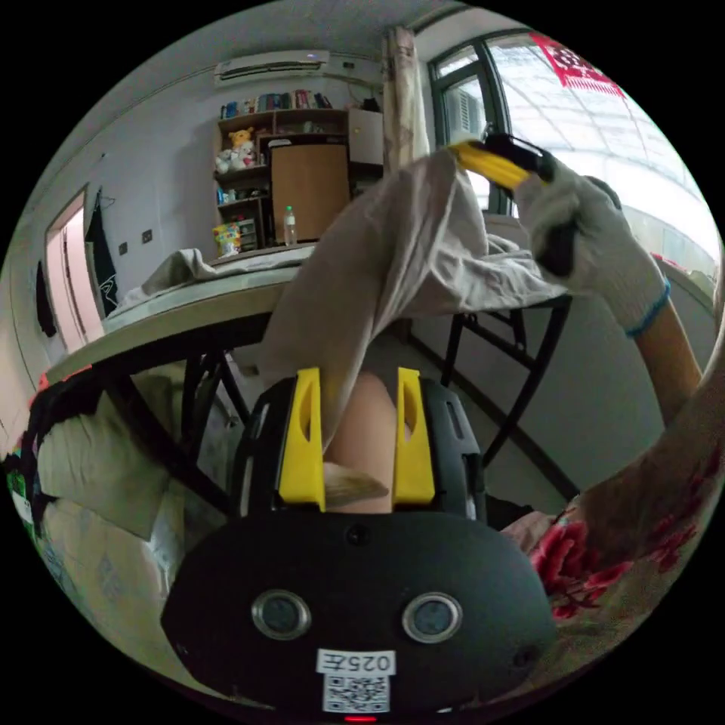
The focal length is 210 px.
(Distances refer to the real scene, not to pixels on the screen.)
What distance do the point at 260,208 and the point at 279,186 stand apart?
0.21 metres

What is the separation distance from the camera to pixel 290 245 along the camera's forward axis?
3.621 ft

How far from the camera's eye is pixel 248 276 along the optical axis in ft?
0.87

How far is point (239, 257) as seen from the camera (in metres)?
1.02

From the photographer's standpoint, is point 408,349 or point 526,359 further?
point 408,349

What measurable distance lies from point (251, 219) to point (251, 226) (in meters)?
0.05

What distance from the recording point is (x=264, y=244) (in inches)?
49.72

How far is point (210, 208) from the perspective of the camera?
1.08 meters

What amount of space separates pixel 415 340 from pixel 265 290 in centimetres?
163.2

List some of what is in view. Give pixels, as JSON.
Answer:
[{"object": "shelf", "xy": [243, 172]}, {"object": "hanging gray pants", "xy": [393, 257]}, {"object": "table", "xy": [151, 321]}]

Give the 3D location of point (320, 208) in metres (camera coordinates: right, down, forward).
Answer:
(-0.298, -1.063, 1.152)

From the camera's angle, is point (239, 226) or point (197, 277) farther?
point (239, 226)

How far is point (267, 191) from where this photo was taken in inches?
41.36

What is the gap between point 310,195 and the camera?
1.09m

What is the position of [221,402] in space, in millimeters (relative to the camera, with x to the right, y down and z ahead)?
(-543, 126, 690)

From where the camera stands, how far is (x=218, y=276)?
29.8 cm

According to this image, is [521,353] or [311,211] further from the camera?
[311,211]

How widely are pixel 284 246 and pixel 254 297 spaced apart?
1.19 meters
